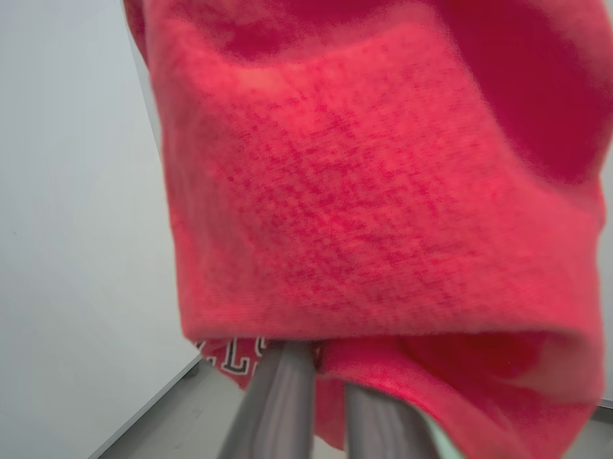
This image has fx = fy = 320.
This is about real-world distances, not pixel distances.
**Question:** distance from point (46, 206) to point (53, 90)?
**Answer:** It's about 0.179 m.

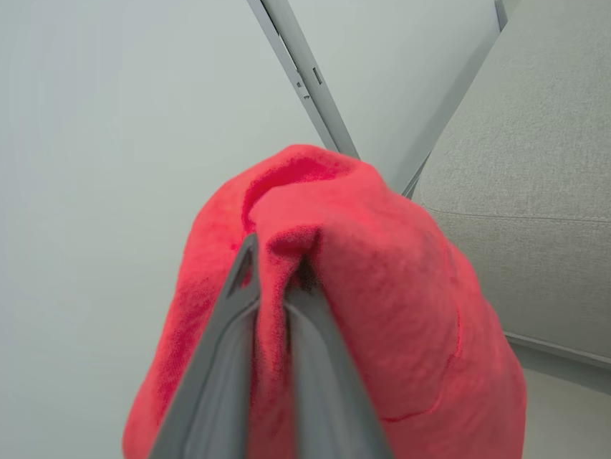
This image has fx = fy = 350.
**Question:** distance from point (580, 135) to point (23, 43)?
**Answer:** It's about 0.666 m.

